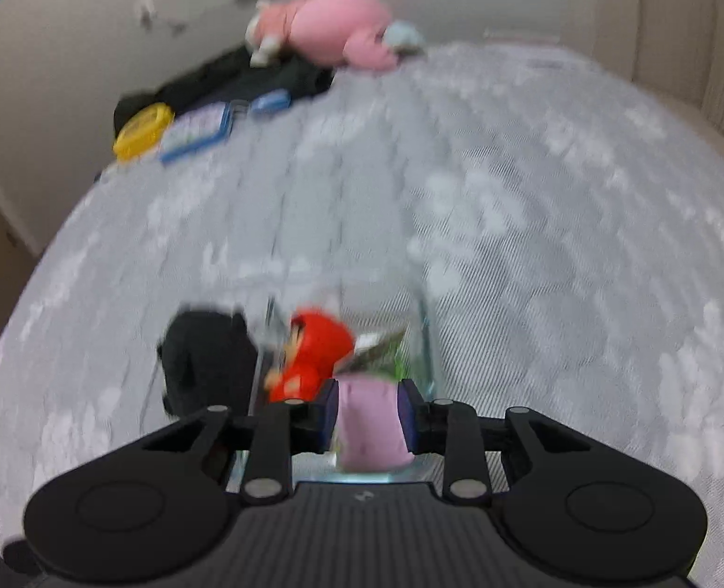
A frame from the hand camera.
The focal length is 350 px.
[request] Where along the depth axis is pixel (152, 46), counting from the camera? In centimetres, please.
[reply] Estimated at 85.3 centimetres.
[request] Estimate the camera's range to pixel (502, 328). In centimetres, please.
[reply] I'd say 24.9 centimetres.
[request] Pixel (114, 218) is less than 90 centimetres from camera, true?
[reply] Yes
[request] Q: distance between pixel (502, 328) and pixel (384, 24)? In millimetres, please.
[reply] The distance is about 826 millimetres.
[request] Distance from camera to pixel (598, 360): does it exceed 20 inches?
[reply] No
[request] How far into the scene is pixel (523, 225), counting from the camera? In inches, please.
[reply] Close to 12.4 inches.
